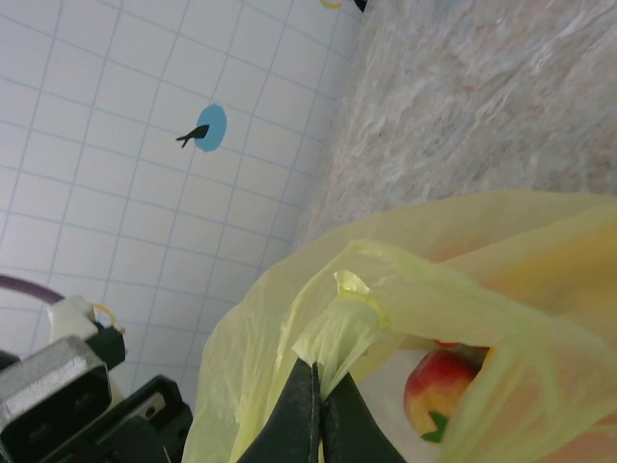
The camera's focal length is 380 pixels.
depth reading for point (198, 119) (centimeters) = 65.3
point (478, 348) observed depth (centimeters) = 26.9
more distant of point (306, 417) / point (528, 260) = point (528, 260)
